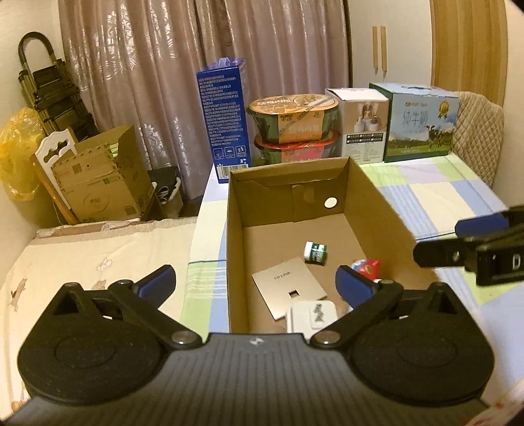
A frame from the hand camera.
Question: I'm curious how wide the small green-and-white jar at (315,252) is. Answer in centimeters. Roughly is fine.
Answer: Maybe 4 centimeters.

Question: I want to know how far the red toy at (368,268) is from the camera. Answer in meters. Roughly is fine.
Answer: The camera is 0.29 meters from the red toy at (368,268).

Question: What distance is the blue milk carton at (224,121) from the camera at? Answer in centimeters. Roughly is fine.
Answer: The blue milk carton at (224,121) sits about 50 centimeters away.

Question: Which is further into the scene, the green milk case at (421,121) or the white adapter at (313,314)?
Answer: Probably the green milk case.

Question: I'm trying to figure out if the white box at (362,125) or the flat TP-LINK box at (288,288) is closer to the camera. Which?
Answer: The flat TP-LINK box is closer.

